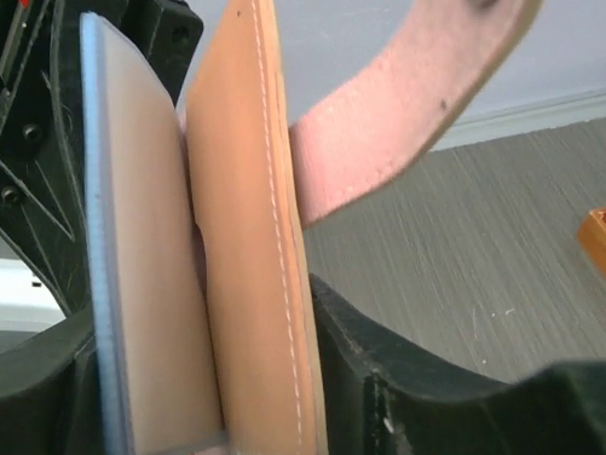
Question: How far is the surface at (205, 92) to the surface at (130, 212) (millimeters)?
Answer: 46 mm

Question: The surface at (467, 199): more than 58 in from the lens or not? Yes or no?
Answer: No

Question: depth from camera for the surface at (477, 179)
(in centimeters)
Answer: 70.0 cm

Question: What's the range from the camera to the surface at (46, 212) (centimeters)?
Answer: 17.9 cm

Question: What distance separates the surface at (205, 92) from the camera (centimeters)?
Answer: 13.2 cm

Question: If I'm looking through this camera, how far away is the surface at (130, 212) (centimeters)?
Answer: 9.9 cm

